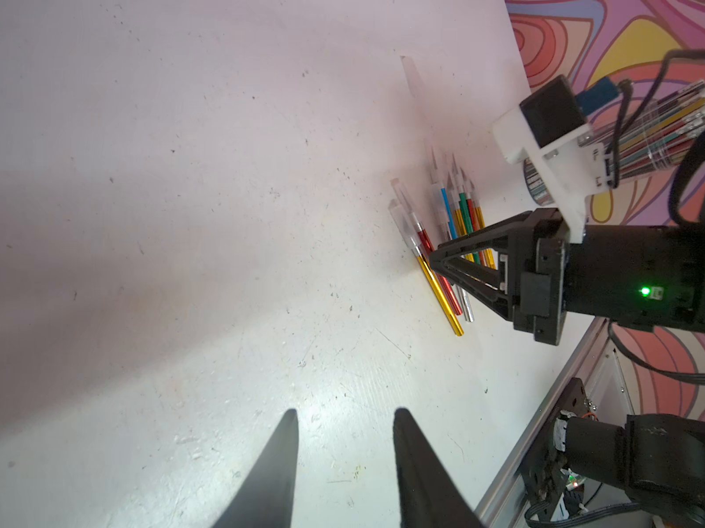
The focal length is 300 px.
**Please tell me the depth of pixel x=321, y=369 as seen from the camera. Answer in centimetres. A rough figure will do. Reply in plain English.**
In this image, the depth of pixel x=321, y=369 is roughly 21 cm.

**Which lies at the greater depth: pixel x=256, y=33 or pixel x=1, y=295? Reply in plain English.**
Between pixel x=256, y=33 and pixel x=1, y=295, the greater distance from the camera belongs to pixel x=256, y=33.

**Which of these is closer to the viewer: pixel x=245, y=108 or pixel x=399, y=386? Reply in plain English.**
Looking at pixel x=245, y=108 and pixel x=399, y=386, the camera sits closer to pixel x=245, y=108.

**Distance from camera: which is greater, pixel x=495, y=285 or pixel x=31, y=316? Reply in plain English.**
Of pixel x=495, y=285 and pixel x=31, y=316, the one farther from the camera is pixel x=495, y=285.

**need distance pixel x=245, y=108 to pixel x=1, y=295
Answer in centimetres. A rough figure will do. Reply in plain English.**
Going straight from pixel x=245, y=108 to pixel x=1, y=295 covers 16 cm.

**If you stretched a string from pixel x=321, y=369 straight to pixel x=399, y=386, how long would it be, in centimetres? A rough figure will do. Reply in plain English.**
The estimated distance from pixel x=399, y=386 to pixel x=321, y=369 is 8 cm.

